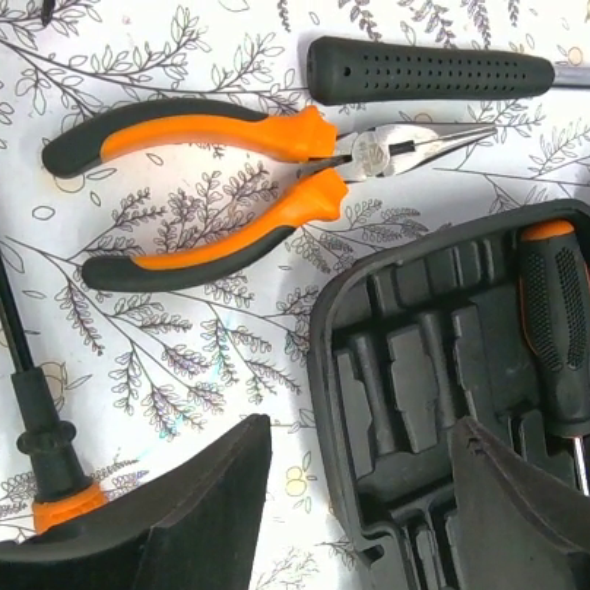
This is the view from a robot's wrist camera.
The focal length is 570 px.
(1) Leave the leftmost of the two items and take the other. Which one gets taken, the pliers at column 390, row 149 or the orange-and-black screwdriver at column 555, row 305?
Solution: the orange-and-black screwdriver
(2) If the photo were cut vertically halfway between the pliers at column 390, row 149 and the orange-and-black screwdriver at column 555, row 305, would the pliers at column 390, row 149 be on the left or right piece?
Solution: left
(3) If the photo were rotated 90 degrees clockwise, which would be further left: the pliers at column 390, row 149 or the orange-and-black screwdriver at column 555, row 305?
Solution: the orange-and-black screwdriver
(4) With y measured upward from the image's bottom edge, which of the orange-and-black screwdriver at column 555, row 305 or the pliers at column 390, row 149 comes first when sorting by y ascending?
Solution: the orange-and-black screwdriver
